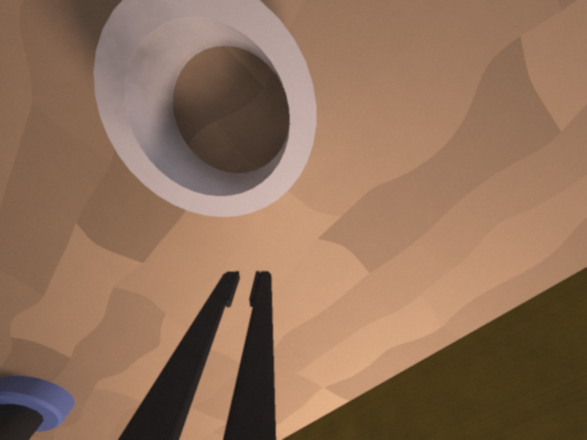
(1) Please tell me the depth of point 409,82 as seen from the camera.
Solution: 143 mm
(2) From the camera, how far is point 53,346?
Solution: 250 mm
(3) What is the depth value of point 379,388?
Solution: 476 mm
